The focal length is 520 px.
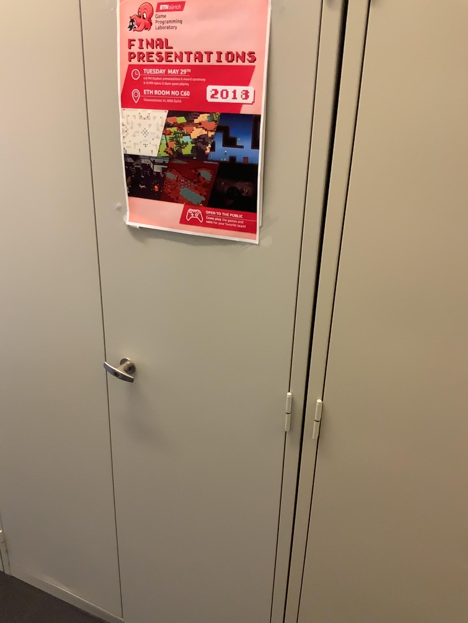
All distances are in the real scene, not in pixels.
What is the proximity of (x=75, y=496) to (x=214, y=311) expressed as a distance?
0.80 metres

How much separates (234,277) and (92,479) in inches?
30.6

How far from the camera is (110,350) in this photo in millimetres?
1245

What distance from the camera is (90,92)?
103 cm

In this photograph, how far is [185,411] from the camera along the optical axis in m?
1.21

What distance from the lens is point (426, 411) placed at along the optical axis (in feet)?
3.11

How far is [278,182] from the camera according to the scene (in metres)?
0.93

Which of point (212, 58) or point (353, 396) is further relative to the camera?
point (353, 396)

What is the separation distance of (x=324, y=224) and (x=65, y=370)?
79 centimetres

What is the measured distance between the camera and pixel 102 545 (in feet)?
4.99

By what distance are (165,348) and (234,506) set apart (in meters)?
0.42

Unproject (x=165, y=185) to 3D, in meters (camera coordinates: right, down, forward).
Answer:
(-0.13, -0.23, 1.02)

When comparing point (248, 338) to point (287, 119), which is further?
point (248, 338)

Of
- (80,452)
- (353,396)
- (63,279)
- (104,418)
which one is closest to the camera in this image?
(353,396)

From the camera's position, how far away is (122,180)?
107 cm

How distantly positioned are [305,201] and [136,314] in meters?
0.47

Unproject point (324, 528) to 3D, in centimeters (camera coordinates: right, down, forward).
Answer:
(20, 49, 114)

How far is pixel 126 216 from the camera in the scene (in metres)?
1.09

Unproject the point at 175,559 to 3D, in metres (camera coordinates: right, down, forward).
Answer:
(-0.15, 0.69, 1.39)

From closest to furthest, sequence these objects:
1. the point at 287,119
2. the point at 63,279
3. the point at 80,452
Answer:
the point at 287,119, the point at 63,279, the point at 80,452

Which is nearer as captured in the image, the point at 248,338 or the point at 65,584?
the point at 248,338

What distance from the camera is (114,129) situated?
103 cm

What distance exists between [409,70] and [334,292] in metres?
0.38
